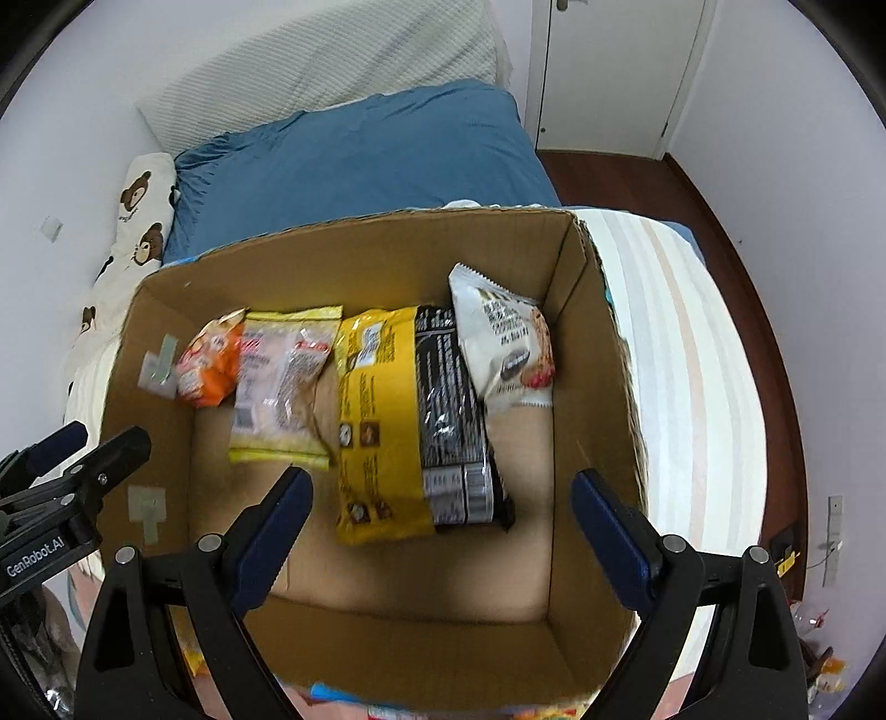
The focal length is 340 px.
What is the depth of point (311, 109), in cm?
97.0
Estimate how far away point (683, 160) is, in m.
1.318
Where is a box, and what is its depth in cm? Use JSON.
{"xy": [465, 618], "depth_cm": 18.8}
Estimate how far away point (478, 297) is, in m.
0.184
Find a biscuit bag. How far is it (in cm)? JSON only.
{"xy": [416, 468], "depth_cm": 18.5}
